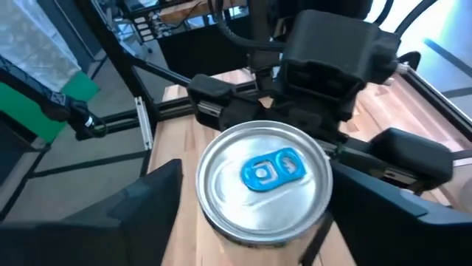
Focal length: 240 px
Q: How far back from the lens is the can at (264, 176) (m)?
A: Around 0.092 m.
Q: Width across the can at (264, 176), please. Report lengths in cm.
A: Around 5.1 cm.
